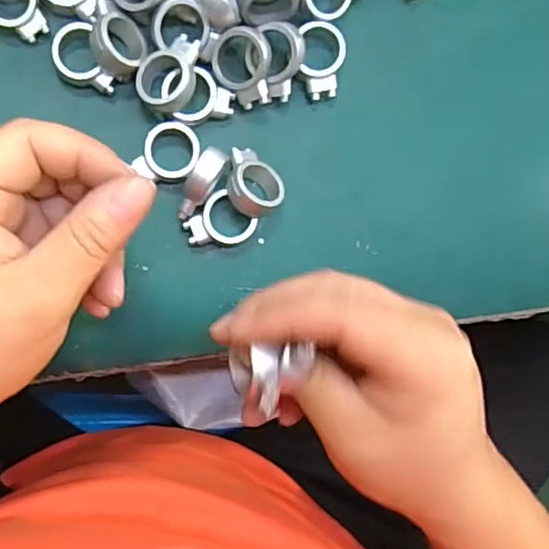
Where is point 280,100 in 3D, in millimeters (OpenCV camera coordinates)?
(0, -81, 296)

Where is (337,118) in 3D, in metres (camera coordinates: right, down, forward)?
(0.026, -0.073, 0.303)

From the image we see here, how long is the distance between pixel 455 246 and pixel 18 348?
0.217 meters

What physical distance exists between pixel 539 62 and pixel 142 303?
0.230m

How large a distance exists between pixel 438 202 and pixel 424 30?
0.083 meters

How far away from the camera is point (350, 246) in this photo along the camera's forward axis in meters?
0.304

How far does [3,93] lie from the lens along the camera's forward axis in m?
0.271

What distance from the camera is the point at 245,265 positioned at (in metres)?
0.294

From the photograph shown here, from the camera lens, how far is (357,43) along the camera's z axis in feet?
1.004

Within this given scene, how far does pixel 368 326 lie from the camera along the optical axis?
0.211m

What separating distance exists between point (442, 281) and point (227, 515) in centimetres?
15.3

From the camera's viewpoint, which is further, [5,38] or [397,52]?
[397,52]

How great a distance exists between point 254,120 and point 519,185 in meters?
0.137

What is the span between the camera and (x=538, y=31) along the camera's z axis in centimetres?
33.3

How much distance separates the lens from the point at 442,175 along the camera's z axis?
0.319m

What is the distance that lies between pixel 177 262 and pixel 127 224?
8.8 cm

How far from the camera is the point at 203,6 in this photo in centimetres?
27.5

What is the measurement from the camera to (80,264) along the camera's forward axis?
191 mm

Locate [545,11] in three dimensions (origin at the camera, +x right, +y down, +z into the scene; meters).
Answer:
(0.128, -0.128, 0.335)
